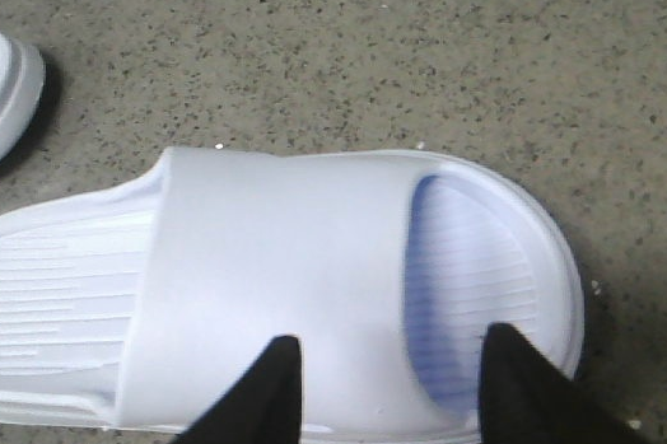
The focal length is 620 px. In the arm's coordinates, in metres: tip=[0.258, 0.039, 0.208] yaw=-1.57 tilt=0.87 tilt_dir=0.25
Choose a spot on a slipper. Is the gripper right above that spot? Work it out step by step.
Slipper: at (98, 276)
Spot straight below the gripper: (462, 421)
Offset right in the picture ~ -0.125 m
Offset up in the picture ~ 0.058 m
Picture right, in the arm's axes = (cos(yaw), sin(yaw)) = (cos(-1.57), sin(-1.57)) = (0.001, -1.000)
Picture up, in the arm's axes = (-sin(yaw), cos(yaw)) = (1.000, 0.001)
Move = offset right * picture right + offset up * picture up = -0.125 * (0.001, -1.000) + 0.058 * (1.000, 0.001) = (0.058, 0.125) m
Target = tip + move = (0.258, 0.039) + (0.058, 0.125) = (0.316, 0.164) m
Length of the move = sqrt(0.058**2 + 0.125**2) = 0.138 m
Lined up (within 0.02 m)? 0.138 >= 0.02, so no
